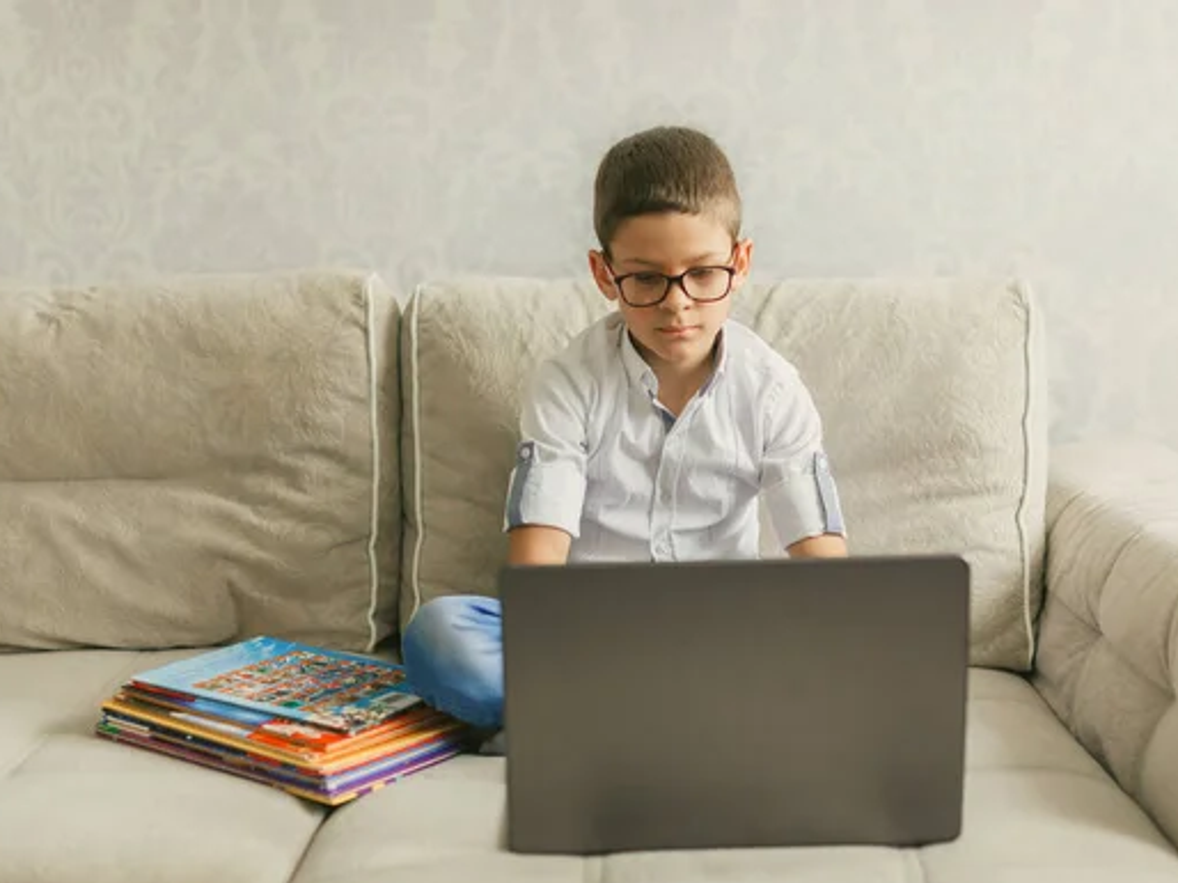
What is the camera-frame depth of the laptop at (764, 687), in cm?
142.5
